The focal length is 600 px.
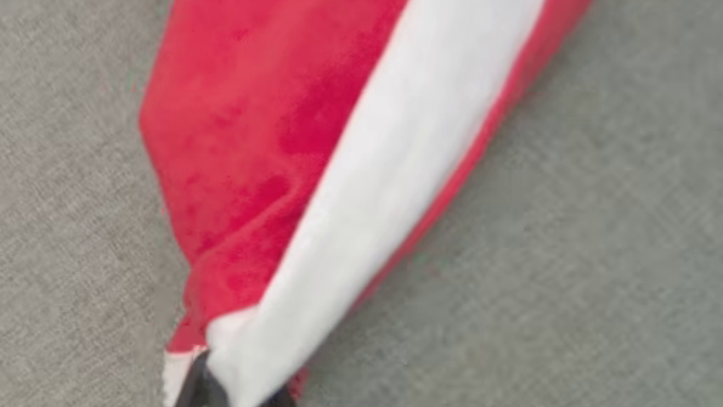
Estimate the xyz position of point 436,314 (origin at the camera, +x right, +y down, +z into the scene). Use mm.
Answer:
(18, 28, 151)

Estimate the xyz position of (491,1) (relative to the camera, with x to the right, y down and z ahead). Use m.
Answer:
(0.024, -0.037, 0.128)

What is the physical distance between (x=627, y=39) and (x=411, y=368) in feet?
0.350

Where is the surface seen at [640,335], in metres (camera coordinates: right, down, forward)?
(0.066, 0.032, 0.151)

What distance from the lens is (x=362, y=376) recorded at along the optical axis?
5.69 inches

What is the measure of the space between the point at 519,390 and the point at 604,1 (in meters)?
0.110

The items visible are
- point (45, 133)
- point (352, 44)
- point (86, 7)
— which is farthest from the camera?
point (86, 7)

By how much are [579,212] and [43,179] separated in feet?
0.485

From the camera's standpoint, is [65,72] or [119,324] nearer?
[119,324]

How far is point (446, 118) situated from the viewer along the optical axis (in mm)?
125

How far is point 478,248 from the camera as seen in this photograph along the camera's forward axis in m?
0.158

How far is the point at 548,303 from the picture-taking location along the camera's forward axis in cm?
15.3

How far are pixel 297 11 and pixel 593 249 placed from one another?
9.1cm

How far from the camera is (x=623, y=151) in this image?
16.9 cm

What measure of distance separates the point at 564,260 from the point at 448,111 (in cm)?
5.6

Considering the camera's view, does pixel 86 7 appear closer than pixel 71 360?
No

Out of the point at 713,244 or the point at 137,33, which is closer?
the point at 713,244

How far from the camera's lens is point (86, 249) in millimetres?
157

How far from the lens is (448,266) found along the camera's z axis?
15.6 cm

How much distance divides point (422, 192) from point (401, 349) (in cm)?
4.5

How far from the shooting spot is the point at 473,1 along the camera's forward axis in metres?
0.126

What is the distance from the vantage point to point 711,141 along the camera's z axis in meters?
0.171

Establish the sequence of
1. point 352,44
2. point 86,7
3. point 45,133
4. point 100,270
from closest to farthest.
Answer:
point 352,44 < point 100,270 < point 45,133 < point 86,7
